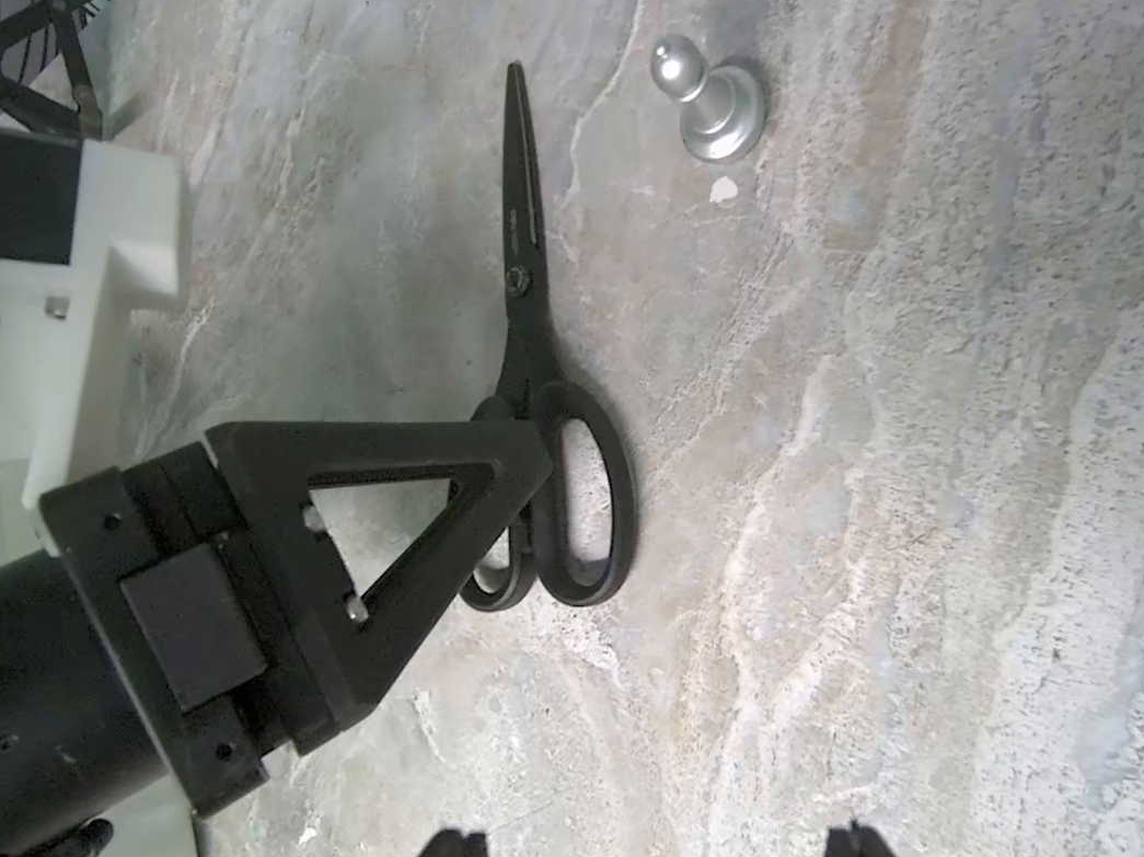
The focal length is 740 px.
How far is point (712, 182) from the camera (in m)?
0.215
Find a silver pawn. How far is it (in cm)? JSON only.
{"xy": [720, 97], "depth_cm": 20.1}
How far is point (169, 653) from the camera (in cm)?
15.1
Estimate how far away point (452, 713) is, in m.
0.254
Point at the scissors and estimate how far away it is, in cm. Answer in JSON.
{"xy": [530, 394], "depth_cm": 23.6}
